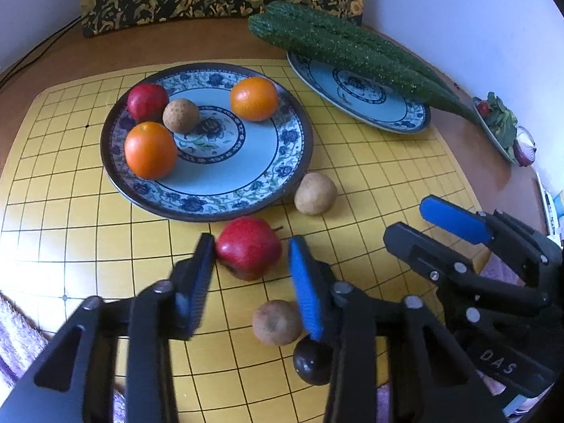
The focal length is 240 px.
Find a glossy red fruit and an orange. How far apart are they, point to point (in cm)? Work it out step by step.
Glossy red fruit: pixel (248, 246), depth ≈ 10.4 cm
Orange: pixel (148, 146), depth ≈ 12.2 cm
Difference in the image plane ≈ 7.1 cm
Depth difference = 12.2 - 10.4 = 1.8 cm
Total distance = sqrt(difference in the image plane^2 + depth difference^2) = sqrt(7.1^2 + 1.8^2) = 7.3 cm
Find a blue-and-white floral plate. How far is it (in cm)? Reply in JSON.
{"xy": [235, 166], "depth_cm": 15.8}
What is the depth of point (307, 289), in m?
0.082
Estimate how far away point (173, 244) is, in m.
0.129
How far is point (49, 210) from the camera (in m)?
0.124
